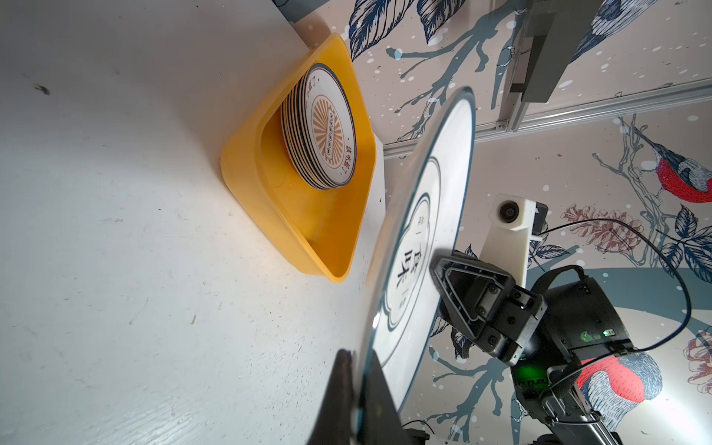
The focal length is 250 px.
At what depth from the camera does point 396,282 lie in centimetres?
13.7

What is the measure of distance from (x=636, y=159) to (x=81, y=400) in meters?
1.089

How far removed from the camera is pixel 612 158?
686mm

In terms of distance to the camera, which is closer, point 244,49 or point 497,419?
point 244,49

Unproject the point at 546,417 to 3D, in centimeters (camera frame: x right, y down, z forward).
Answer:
(21.6, 21.2, 28.2)

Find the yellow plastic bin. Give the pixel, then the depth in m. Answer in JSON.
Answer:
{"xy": [247, 154], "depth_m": 0.238}

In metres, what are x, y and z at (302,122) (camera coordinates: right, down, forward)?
(-0.071, -0.120, 0.339)

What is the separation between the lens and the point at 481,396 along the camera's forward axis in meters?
0.754

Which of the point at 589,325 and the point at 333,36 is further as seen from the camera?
the point at 333,36

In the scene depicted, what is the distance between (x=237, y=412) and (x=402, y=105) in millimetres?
714

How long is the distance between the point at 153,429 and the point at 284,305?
173 mm

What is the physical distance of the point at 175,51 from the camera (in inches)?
9.51

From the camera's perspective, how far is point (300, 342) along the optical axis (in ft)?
1.269

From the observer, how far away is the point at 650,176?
646 millimetres

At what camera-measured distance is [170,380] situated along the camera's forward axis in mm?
218

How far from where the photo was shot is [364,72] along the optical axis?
58.3 cm

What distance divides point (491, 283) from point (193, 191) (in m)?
0.298

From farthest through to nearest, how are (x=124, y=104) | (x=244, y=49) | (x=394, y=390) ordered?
1. (x=244, y=49)
2. (x=124, y=104)
3. (x=394, y=390)
